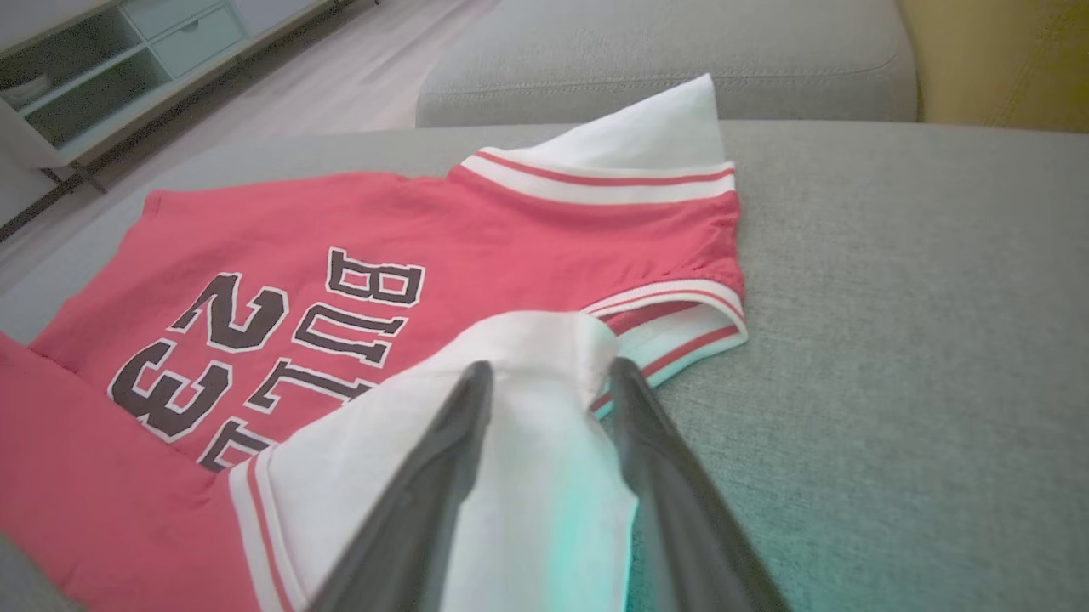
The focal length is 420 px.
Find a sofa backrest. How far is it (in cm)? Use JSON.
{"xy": [664, 52], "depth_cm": 40.9}
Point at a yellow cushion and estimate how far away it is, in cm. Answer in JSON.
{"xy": [995, 59], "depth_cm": 29.2}
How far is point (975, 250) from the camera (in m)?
0.157
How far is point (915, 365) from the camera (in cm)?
13.2
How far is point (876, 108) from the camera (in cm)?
36.6
